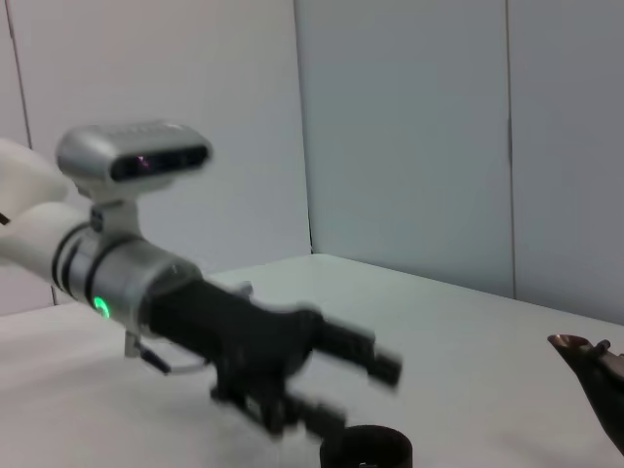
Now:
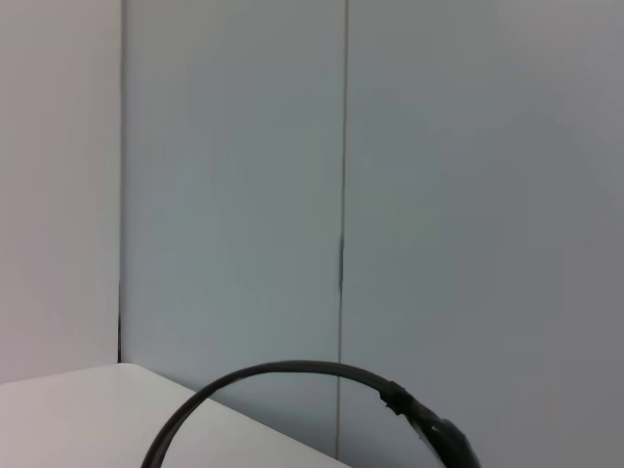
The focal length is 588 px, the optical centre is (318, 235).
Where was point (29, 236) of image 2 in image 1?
[238, 152]
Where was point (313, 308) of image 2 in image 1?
[484, 182]
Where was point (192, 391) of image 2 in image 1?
[378, 267]
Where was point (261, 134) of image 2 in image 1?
[426, 37]
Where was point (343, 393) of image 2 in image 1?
[516, 249]
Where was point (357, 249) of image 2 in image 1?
[523, 123]
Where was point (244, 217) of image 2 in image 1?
[414, 114]
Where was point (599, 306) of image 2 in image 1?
out of view
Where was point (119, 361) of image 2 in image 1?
[312, 252]
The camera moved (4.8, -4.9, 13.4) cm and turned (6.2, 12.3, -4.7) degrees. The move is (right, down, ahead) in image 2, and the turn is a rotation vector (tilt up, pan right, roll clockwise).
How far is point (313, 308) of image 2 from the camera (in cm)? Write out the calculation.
In image 1: (484, 182)
Lens distortion: small
Without the rotation = (484, 182) rotated by (-6.2, -12.3, 4.7) degrees = (354, 255)
Disparity in y = 255 - 308 = -53 px
Pixels from centre = 255 - 235 = 20 px
Depth = (focal length * move down - pixels from centre * move ahead) / disparity = (588 * (-4.9) - 20 * 13.4) / (-53) = (-2881.2 - 268) / (-53) = -3149.2 / (-53) = 59.4 cm
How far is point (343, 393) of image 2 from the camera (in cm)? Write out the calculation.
In image 1: (516, 249)
Lens distortion: small
Without the rotation = (516, 249) rotated by (-6.2, -12.3, 4.7) degrees = (380, 322)
Disparity in y = 322 - 393 = -71 px
Pixels from centre = 322 - 235 = 87 px
Depth = (focal length * move down - pixels from centre * move ahead) / disparity = (588 * (-4.9) - 87 * 13.4) / (-71) = (-2881.2 - 1165.8) / (-71) = -4047 / (-71) = 57.0 cm
